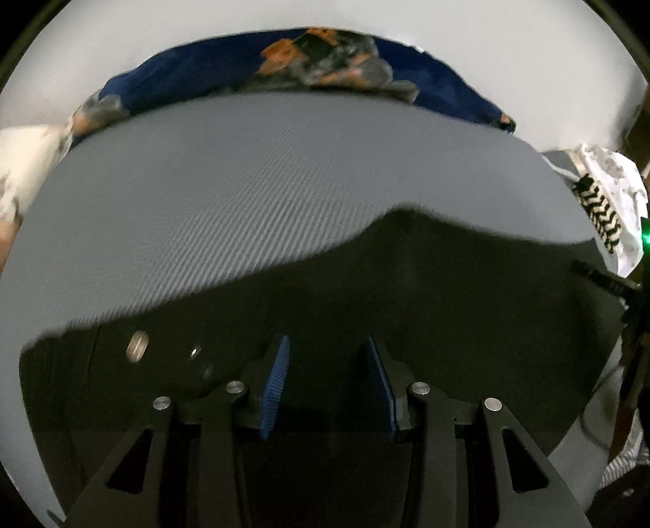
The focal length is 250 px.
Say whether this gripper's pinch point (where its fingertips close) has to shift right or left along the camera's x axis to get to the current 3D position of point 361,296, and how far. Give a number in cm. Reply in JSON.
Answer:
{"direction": "right", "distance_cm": 2.2}

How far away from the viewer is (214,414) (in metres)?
0.06

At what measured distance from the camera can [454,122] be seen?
38.4cm

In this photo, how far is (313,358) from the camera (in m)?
0.13

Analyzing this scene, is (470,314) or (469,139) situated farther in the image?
(469,139)

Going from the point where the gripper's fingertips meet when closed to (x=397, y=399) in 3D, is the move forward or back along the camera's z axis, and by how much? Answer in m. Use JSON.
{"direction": "back", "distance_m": 0.059}

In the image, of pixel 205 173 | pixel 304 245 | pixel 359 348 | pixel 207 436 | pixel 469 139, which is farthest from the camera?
pixel 469 139

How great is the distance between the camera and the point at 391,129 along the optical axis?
11.94 inches

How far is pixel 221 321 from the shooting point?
127mm

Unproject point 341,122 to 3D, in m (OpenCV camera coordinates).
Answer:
(0.020, -0.205, 0.292)

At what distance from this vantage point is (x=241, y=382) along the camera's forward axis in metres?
0.08

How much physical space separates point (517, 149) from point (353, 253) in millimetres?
583

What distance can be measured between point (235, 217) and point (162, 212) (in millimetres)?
70

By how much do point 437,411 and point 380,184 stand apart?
209 mm

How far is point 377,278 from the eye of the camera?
159 millimetres

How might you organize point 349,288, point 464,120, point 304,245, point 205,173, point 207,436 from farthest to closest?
1. point 464,120
2. point 205,173
3. point 304,245
4. point 349,288
5. point 207,436

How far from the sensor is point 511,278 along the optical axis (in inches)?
7.24

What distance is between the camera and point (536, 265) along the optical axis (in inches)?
7.86

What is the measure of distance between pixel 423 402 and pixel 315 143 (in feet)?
0.87

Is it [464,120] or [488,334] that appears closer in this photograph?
[488,334]

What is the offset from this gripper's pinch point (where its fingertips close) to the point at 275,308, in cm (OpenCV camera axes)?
(-2.8, -1.6, 0.8)

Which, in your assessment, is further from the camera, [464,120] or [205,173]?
[464,120]

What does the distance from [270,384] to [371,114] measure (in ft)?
1.26

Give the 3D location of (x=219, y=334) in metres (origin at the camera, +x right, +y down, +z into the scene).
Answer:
(-0.057, 0.032, 0.123)

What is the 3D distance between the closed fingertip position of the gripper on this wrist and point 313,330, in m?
0.009

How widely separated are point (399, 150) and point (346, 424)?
0.29 metres

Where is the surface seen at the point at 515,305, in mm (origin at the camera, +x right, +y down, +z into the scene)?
(164, 26, 170)
